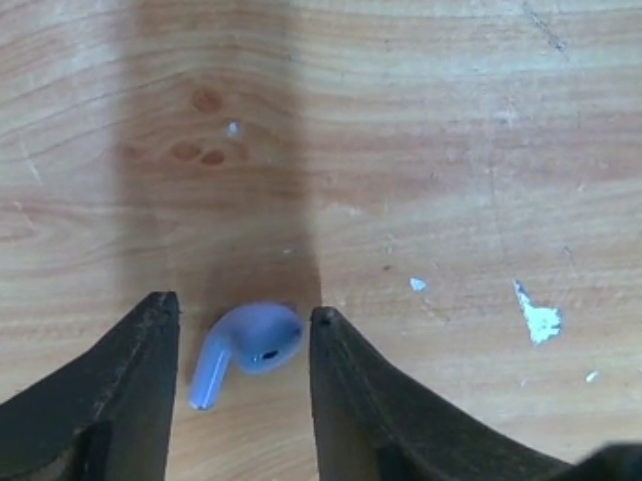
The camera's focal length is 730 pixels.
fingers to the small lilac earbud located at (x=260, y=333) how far It's 0.008 meters.
